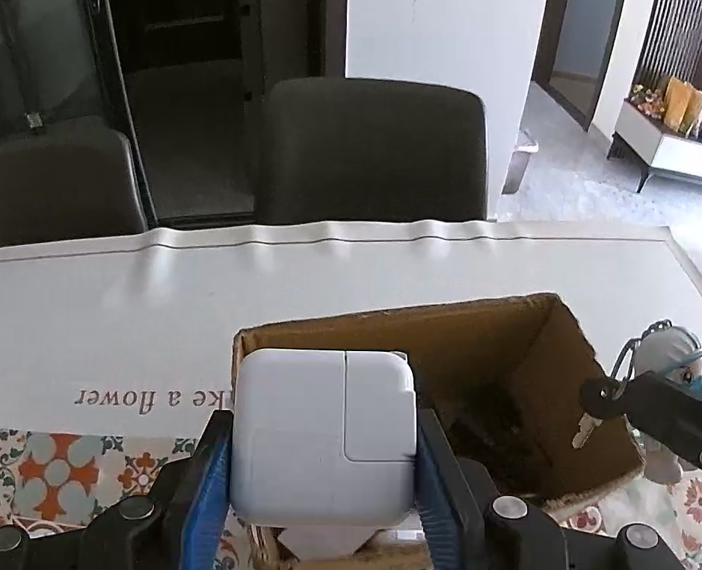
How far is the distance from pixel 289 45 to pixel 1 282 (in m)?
1.184

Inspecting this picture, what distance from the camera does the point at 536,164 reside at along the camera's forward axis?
2239 millimetres

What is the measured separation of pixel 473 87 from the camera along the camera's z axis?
1.329m

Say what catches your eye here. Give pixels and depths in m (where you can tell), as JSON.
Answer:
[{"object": "open cardboard box", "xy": [522, 337], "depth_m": 0.344}, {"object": "figurine", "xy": [667, 355], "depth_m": 0.117}, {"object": "key", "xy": [589, 430]}, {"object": "white square power adapter", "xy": [324, 434], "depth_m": 0.101}, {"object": "white table", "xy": [103, 307], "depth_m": 0.486}]

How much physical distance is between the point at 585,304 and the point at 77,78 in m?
1.575

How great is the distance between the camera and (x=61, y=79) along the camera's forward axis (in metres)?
1.223

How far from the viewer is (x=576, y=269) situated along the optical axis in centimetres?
57.4

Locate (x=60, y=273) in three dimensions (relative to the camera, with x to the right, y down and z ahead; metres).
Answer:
(-0.380, -0.019, 0.519)

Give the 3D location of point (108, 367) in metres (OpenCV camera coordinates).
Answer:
(-0.254, 0.086, 0.429)

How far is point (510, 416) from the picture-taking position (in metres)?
0.377

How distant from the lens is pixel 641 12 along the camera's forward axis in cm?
183.4

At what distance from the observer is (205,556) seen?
74 millimetres

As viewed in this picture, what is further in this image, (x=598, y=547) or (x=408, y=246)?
(x=408, y=246)

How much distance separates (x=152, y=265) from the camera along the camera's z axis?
1.751 ft

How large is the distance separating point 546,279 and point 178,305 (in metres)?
0.451

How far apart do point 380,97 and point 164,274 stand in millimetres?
429

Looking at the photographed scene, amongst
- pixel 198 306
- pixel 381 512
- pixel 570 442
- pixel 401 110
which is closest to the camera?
pixel 381 512
